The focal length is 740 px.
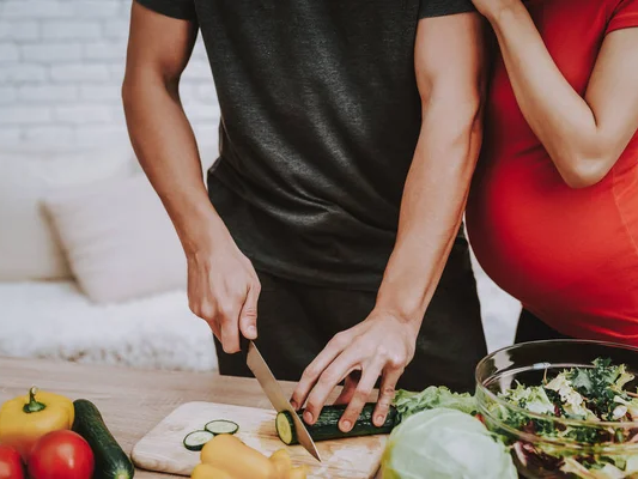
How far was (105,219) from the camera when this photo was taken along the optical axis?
3.05m

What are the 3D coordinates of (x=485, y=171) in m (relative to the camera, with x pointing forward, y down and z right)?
(1.40, -0.13, 0.32)

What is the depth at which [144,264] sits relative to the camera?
2.97 metres

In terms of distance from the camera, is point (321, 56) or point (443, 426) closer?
point (443, 426)

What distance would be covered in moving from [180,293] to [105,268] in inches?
12.2

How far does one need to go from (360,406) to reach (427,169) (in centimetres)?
46

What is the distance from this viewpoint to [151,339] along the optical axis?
8.94ft

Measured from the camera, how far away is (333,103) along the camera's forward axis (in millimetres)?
1486

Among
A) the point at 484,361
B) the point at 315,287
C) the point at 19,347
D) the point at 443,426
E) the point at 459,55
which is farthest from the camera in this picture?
the point at 19,347

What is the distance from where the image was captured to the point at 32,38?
11.3ft

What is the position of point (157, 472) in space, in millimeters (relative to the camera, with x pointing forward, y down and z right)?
(1136, 356, -247)

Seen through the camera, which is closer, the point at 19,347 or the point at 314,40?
the point at 314,40

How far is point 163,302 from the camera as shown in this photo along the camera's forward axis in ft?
9.48

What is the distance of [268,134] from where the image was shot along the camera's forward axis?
1533mm

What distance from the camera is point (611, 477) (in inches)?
33.7

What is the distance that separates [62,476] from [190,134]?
0.81m

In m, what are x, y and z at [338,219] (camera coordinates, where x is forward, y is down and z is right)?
(1.55, -0.04, 0.04)

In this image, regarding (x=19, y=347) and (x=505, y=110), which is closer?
(x=505, y=110)

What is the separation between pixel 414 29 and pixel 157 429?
2.81ft

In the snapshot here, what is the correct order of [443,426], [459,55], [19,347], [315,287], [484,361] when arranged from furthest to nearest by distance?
[19,347]
[315,287]
[459,55]
[484,361]
[443,426]

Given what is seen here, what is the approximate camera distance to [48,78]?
11.4ft

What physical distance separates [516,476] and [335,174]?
814mm

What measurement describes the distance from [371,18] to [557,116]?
42 centimetres
